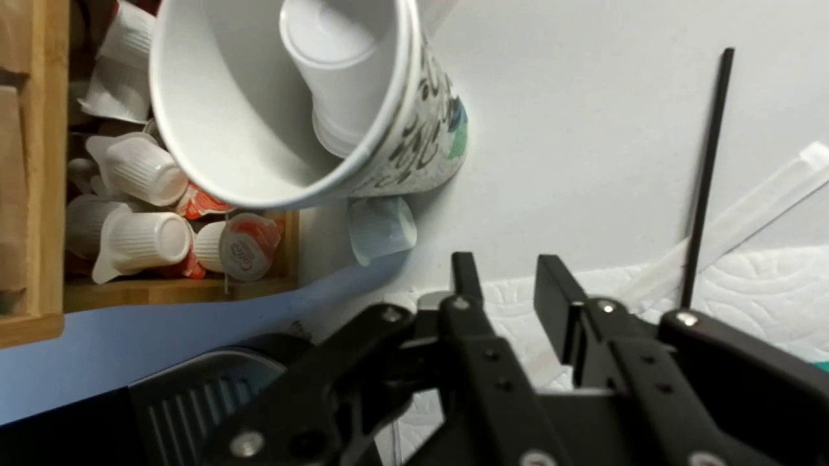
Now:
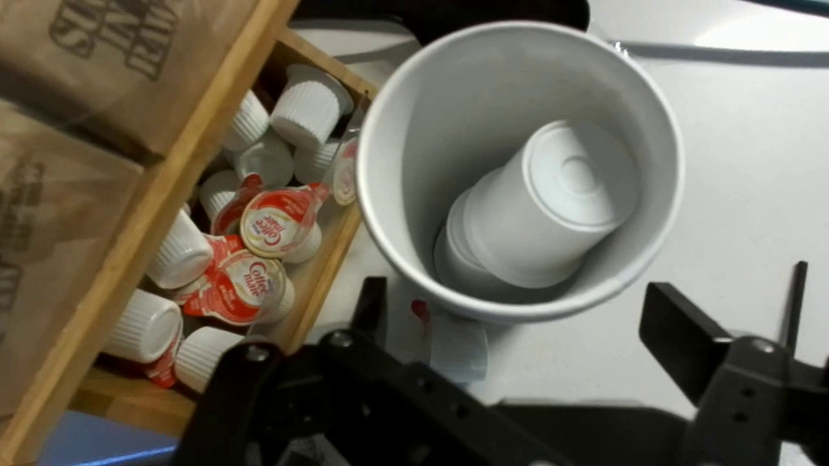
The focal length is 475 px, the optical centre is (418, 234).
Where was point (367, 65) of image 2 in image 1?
out of view
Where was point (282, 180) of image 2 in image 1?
hidden
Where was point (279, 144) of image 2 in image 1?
hidden
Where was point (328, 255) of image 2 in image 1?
hidden
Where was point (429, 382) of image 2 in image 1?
on the gripper
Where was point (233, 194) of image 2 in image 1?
hidden
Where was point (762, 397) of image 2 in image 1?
on the gripper
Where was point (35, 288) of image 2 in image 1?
out of view
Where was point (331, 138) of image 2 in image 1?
hidden
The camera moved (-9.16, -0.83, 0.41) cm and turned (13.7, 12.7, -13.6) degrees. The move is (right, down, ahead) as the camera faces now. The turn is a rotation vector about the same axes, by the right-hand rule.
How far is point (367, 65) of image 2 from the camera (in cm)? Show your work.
In image 1: out of view, so can't triangulate
Depth ≈ 28.9 cm
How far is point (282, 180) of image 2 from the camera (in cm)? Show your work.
In image 1: hidden, so can't triangulate
Depth ≈ 23.3 cm
